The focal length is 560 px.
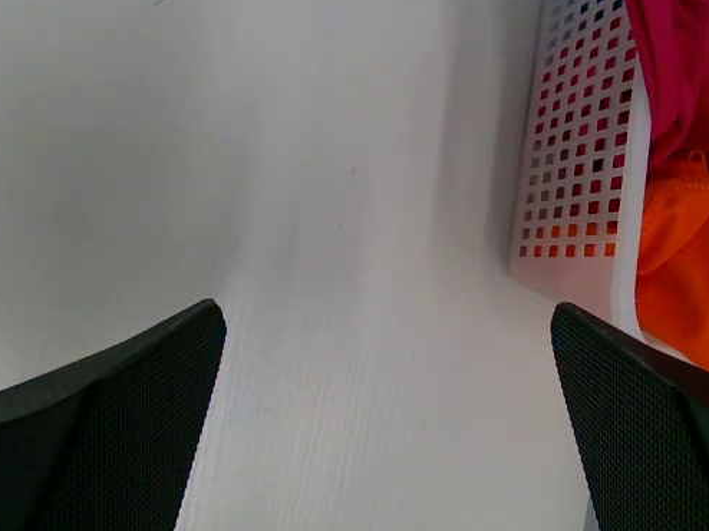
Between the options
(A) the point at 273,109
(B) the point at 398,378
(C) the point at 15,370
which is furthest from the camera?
(B) the point at 398,378

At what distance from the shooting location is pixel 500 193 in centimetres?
33.2

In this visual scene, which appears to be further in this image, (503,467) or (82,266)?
(503,467)

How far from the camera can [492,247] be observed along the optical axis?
33.1 cm

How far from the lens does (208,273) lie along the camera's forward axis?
24.8 cm

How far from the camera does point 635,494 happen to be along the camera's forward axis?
0.096 meters

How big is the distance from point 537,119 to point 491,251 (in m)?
0.082

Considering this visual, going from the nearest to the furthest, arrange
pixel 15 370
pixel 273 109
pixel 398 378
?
pixel 15 370 < pixel 273 109 < pixel 398 378

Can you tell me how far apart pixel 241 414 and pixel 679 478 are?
20.6 centimetres

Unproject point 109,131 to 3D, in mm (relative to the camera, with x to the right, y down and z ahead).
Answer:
(-96, -53, 226)

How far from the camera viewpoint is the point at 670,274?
25.2cm

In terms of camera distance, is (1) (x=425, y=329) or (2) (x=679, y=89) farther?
(1) (x=425, y=329)

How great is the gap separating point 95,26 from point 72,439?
19.0 cm

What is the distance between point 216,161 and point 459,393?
186 mm

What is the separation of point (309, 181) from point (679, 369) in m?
0.200

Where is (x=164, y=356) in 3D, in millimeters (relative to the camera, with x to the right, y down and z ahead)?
(-38, 18, 116)

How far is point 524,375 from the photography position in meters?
0.349

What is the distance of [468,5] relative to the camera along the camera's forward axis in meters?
0.314

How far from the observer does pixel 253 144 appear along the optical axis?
0.837 ft

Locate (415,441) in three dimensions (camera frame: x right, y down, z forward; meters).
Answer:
(0.034, 0.096, 0.308)

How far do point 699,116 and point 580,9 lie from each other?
90mm

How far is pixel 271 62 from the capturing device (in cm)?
25.7

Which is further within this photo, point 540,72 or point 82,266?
point 540,72
